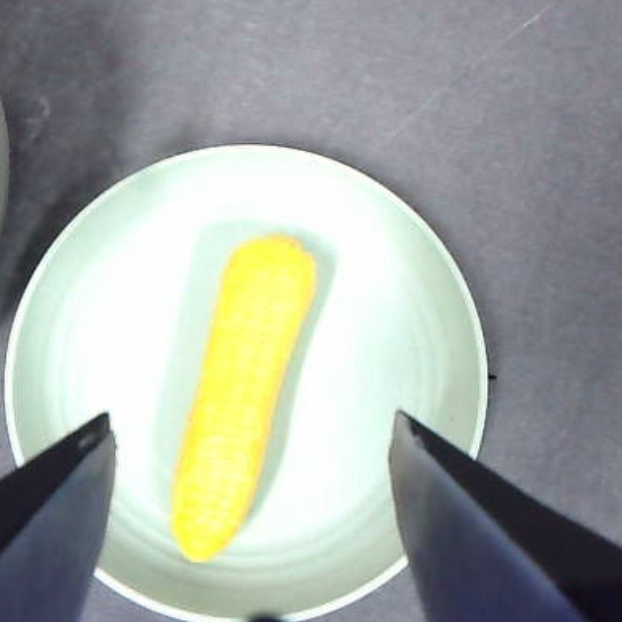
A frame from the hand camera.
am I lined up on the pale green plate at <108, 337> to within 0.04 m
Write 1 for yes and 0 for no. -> 0
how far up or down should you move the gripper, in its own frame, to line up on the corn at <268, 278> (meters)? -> down 0.03
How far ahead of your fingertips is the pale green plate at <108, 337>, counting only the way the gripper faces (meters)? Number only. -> 0.18
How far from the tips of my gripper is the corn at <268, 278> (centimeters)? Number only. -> 16
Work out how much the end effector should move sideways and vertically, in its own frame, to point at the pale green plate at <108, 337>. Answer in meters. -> left 0.07; down 0.07
